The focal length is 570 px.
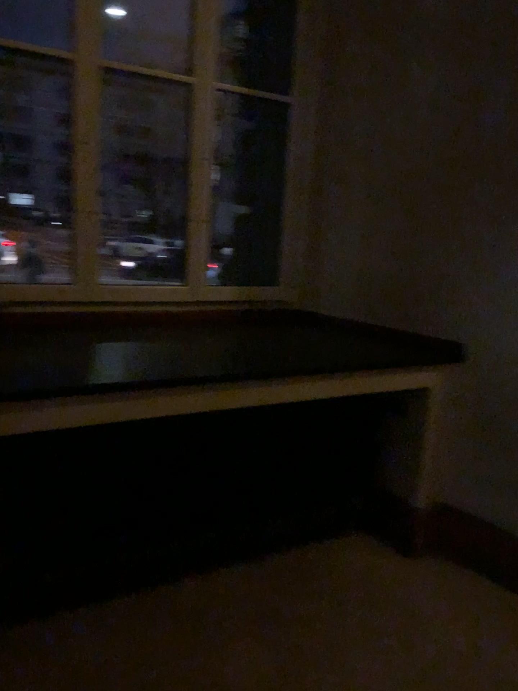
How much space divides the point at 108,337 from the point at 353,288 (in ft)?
4.00

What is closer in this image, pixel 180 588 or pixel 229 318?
pixel 180 588

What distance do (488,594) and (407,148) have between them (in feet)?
6.26

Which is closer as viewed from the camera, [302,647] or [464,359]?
[302,647]

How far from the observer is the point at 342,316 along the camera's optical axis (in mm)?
2912

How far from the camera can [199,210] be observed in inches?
111

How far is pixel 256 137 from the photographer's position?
3115mm

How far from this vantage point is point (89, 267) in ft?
8.59

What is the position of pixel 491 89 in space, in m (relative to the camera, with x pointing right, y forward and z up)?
(0.92, 2.25, 0.98)

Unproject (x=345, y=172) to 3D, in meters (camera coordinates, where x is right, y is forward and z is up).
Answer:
(0.43, 2.84, 0.82)

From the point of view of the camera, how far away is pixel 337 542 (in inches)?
102

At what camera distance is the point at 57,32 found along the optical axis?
7.77ft

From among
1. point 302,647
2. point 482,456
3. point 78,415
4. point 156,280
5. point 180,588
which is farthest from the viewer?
point 156,280

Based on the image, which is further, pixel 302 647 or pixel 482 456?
pixel 482 456

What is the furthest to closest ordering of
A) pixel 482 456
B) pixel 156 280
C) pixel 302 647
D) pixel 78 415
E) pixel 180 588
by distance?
pixel 156 280, pixel 482 456, pixel 180 588, pixel 302 647, pixel 78 415

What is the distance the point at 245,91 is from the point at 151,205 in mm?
879

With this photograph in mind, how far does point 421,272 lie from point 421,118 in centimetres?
67

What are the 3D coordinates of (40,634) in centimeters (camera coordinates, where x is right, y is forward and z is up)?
(-72, 190, -98)

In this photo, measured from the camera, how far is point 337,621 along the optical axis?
2072 millimetres

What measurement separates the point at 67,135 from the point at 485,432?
2188mm

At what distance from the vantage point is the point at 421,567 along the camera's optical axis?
2.46 meters

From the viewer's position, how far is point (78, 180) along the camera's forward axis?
2.52 meters

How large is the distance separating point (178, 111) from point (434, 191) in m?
1.24
